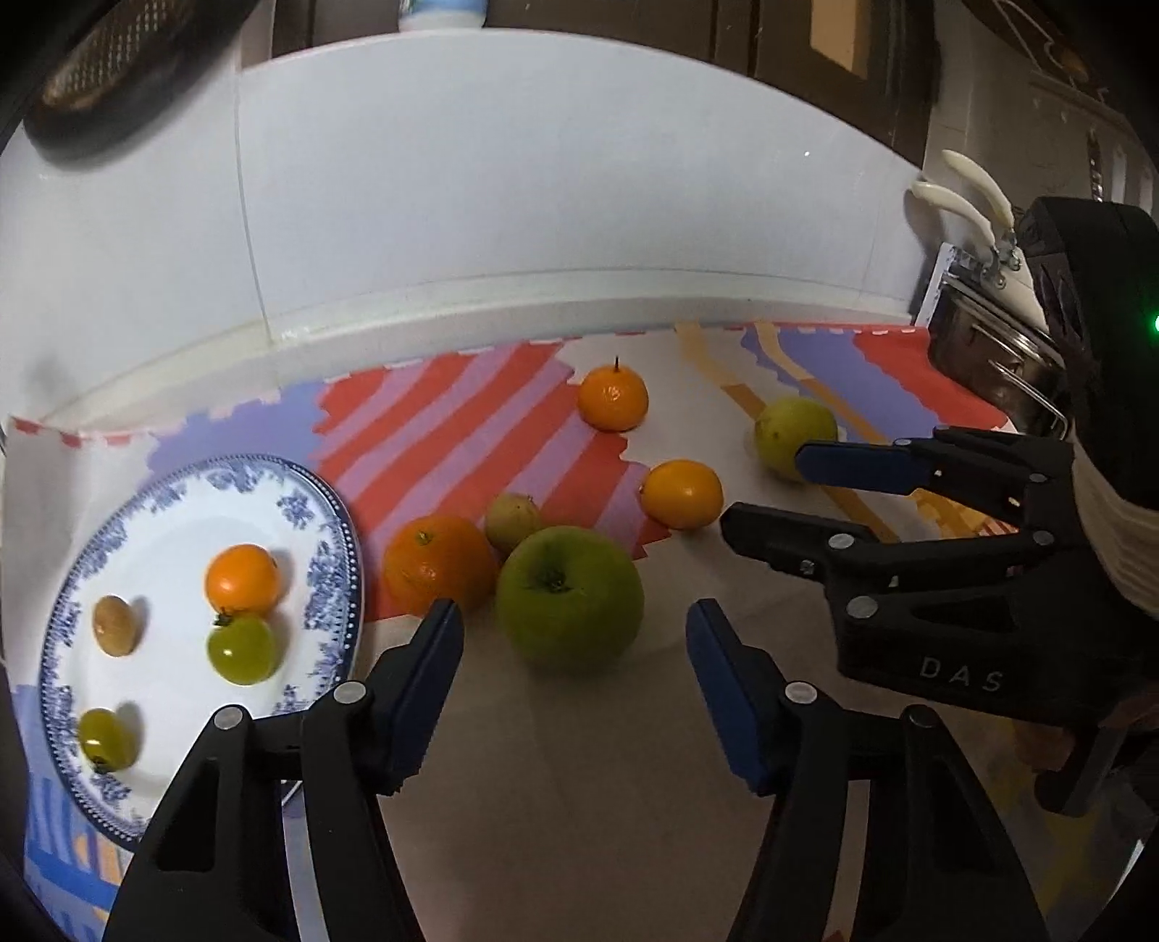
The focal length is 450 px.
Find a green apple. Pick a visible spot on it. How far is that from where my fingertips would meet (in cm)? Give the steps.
Where the fingertips would meet: at (573, 608), depth ≈ 13.1 cm
Green apple: at (569, 596), depth ≈ 12.9 cm
Forward = object depth - fingertip depth = 12.9 - 13.1 = -0.2 cm
Right of the fingertips ≈ -0.1 cm
Down from the fingertips ≈ -0.4 cm
Total distance = √(forward² + right² + down²) = √((-0.2)² + (-0.1)² + (-0.4)²) = 0.5 cm
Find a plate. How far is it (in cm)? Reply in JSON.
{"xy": [330, 522], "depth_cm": 18.0}
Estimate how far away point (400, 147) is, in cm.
19.8
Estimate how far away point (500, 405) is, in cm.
27.2
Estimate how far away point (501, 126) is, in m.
0.209
